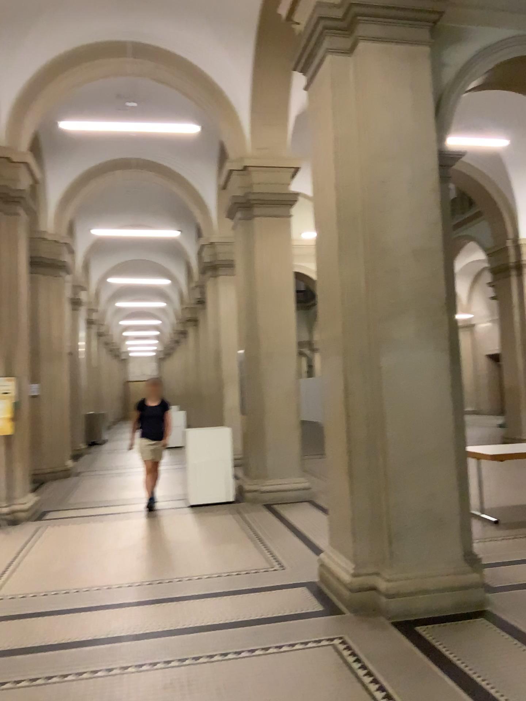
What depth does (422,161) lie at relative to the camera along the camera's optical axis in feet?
13.9

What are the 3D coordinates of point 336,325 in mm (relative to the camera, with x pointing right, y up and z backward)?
(524, 163, -4211)

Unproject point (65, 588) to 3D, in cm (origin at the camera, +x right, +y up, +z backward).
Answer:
(-154, -187, -454)

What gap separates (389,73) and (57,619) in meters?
4.43

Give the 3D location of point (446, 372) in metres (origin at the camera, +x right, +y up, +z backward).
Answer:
(1.27, -0.17, -4.07)

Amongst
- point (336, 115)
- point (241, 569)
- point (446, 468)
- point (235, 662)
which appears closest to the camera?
point (235, 662)

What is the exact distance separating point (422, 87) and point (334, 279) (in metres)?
1.52

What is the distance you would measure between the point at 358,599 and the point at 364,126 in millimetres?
3277

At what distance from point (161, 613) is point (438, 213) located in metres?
3.40

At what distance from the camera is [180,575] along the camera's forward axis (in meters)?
4.73

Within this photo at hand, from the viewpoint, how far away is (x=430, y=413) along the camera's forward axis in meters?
4.03

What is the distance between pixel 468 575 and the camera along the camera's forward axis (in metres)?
3.91

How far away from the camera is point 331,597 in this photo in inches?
160

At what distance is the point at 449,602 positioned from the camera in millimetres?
3793

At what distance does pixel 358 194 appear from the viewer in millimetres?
4199

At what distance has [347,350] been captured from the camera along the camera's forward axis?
415 cm

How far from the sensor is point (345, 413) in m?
4.16

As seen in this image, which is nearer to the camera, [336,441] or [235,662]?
[235,662]

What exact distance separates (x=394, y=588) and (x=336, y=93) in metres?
3.48

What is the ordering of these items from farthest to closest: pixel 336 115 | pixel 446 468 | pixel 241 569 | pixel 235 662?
pixel 241 569 > pixel 336 115 > pixel 446 468 > pixel 235 662

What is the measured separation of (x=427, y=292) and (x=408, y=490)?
136 centimetres

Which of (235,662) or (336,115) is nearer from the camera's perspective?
(235,662)

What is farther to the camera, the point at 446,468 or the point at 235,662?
the point at 446,468
